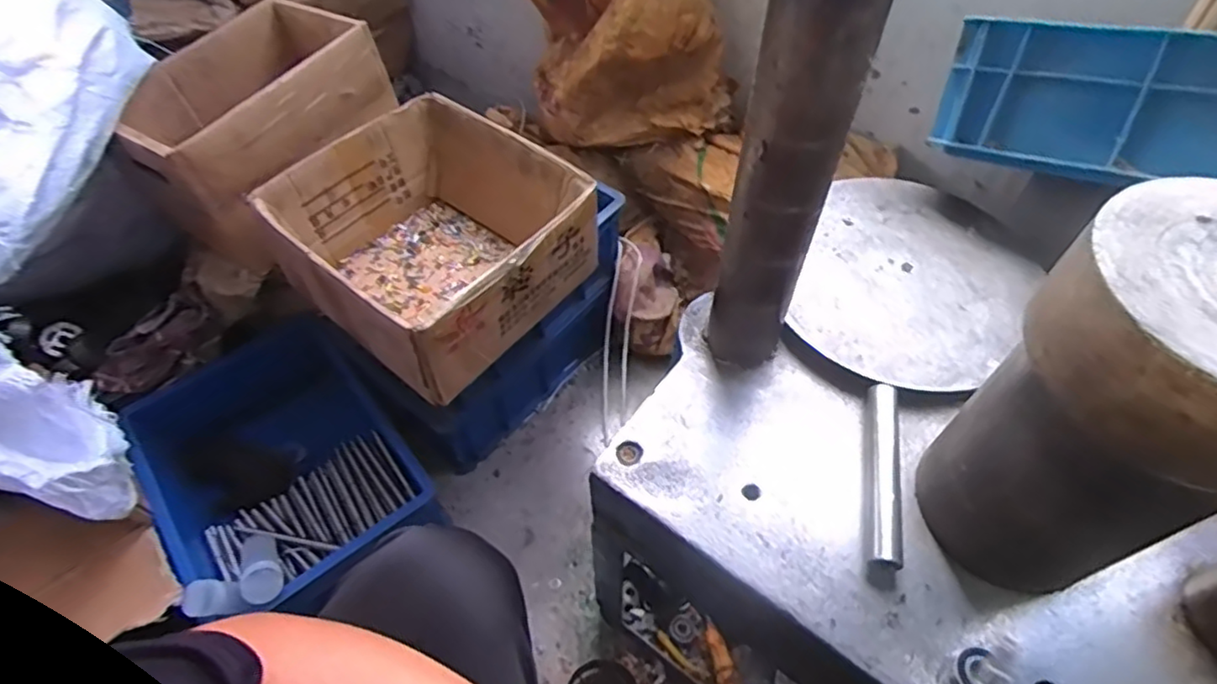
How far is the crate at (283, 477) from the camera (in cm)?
90.8
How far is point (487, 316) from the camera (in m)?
0.72
